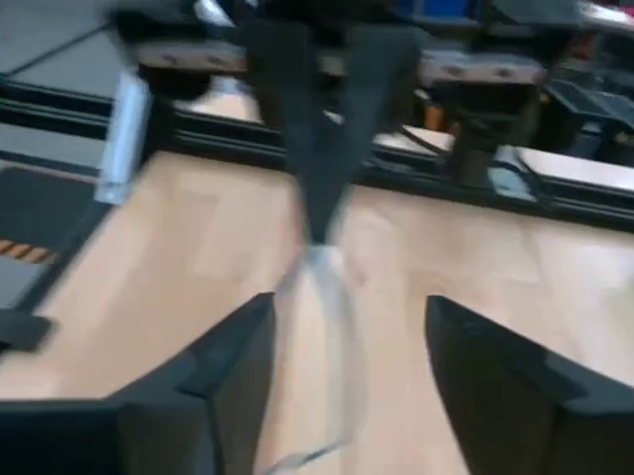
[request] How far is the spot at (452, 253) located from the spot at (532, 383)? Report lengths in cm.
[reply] 38.0 centimeters
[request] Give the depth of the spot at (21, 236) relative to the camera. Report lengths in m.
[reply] 1.370 meters
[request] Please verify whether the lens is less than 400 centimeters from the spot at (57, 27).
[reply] yep
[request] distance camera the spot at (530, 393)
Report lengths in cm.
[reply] 6.3 centimeters
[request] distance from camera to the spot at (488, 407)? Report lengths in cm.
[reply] 7.5 centimeters
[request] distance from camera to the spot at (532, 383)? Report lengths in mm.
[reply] 64 millimeters
